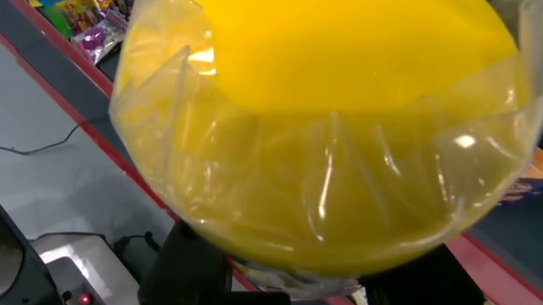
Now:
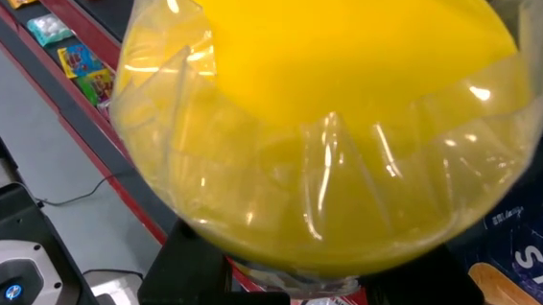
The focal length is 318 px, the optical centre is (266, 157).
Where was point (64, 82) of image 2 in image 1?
[28, 13]
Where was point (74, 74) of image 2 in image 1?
[39, 2]
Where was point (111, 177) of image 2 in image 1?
[85, 124]
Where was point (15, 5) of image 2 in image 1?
out of view
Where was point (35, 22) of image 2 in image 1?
out of view
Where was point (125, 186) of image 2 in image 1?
[101, 132]
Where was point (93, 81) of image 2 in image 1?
[64, 10]
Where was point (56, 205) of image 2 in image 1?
[23, 154]
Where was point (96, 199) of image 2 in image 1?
[69, 147]
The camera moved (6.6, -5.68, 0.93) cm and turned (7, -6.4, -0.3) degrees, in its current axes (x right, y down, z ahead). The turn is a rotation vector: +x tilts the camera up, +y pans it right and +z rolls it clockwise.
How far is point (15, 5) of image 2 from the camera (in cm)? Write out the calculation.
Same point in image 1: out of view, so can't triangulate
Depth by eye: about 102.9 cm
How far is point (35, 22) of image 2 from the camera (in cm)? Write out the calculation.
Same point in image 1: out of view, so can't triangulate
Depth by eye: about 97.4 cm
